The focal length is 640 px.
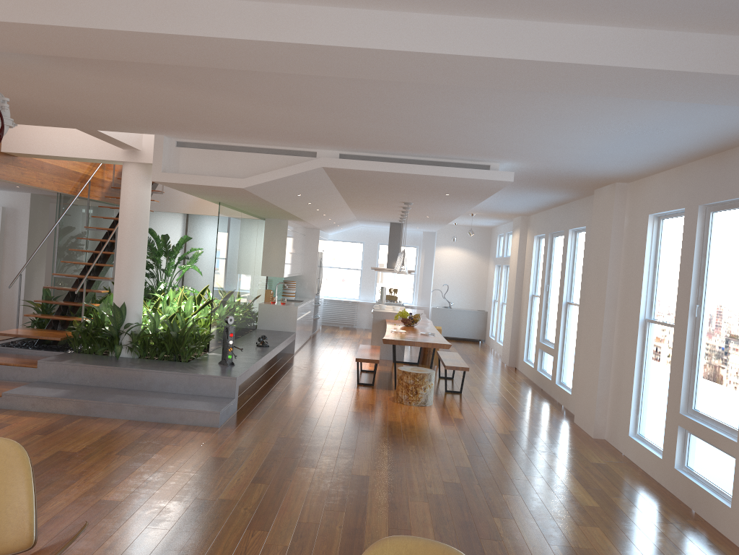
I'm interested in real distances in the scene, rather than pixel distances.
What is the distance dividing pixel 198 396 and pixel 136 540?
119 inches

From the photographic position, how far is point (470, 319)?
15.0m

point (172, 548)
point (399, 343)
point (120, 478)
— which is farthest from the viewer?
point (399, 343)

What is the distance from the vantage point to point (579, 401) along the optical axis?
289 inches

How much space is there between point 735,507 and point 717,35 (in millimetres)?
3112

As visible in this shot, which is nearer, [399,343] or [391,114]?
[391,114]

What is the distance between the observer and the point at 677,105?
12.1ft

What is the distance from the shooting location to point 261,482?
4681mm

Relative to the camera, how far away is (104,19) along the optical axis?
9.55ft

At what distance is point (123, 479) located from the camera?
4.52 metres

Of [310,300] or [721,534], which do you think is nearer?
[721,534]

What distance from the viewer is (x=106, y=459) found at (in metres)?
4.89

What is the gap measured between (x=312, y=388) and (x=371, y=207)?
3.19 meters

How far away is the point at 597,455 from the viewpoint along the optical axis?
6.12 m

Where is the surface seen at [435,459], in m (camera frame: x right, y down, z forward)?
(0.58, 1.58, 5.59)

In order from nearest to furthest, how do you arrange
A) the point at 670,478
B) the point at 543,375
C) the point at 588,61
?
the point at 588,61 → the point at 670,478 → the point at 543,375

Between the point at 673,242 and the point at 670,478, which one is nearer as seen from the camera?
the point at 670,478

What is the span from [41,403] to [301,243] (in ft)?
23.5

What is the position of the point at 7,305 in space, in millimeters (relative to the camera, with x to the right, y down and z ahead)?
(-5983, 459, 10581)

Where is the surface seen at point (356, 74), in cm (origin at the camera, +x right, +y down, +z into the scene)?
(-7, -105, 330)

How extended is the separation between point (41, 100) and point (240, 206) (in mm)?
3662

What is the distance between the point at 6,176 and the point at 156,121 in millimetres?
3094

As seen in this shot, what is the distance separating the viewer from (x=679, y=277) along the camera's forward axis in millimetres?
5361
